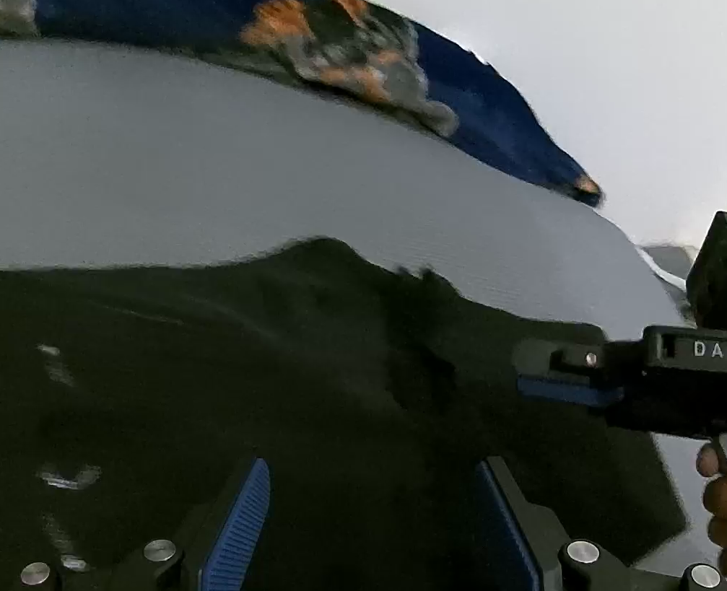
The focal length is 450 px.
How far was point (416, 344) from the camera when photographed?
0.908ft

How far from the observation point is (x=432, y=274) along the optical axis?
32.9 cm

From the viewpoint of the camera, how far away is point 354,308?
0.269m

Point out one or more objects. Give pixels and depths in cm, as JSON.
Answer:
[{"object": "grey mattress", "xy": [149, 147], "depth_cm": 29.6}, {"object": "blue floral blanket", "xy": [295, 26], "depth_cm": 43.0}]

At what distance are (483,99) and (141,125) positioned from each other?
0.423 meters

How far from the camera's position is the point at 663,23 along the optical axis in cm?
51.3

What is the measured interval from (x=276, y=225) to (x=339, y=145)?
167 millimetres

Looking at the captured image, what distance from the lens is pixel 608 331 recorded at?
1.473 ft

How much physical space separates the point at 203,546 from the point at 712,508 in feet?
0.706

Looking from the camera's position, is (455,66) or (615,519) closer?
(615,519)

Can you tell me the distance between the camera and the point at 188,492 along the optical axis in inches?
6.27

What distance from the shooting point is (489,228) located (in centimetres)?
45.8

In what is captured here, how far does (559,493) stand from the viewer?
0.813ft

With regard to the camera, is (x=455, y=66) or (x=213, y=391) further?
(x=455, y=66)

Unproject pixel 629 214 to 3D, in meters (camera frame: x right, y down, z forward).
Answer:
(0.591, -0.198, 0.861)

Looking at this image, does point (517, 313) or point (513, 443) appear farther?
point (517, 313)

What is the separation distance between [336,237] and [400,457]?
16.5 cm

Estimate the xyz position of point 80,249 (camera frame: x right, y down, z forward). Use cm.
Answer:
(-15.5, -3.0, 21.0)
